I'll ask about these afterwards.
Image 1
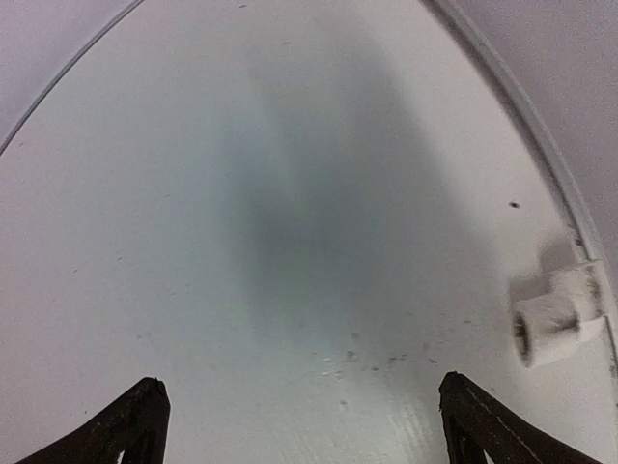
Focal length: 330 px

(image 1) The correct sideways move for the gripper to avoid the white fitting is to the left.
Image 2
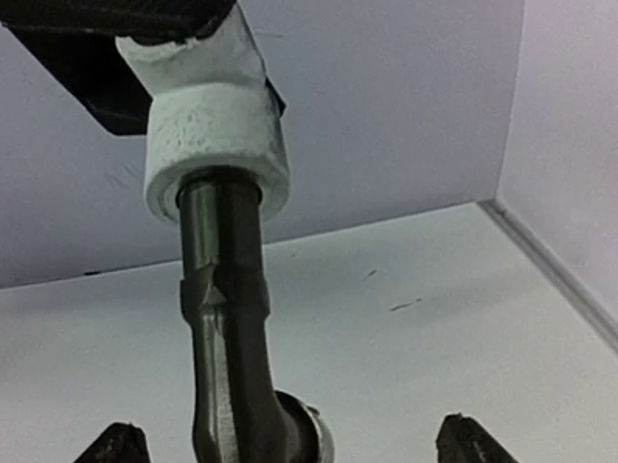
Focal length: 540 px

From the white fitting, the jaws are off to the right as seen in the photo.
